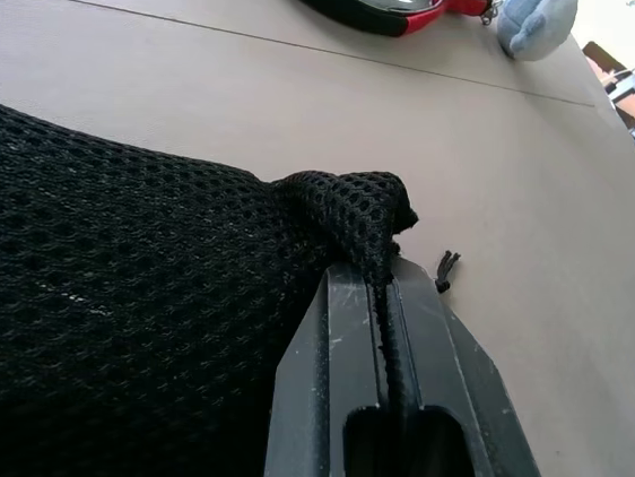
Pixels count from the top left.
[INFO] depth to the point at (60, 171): 0.091 meters
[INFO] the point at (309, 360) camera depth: 0.062 meters
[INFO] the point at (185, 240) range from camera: 0.091 meters
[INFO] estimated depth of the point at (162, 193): 0.098 meters
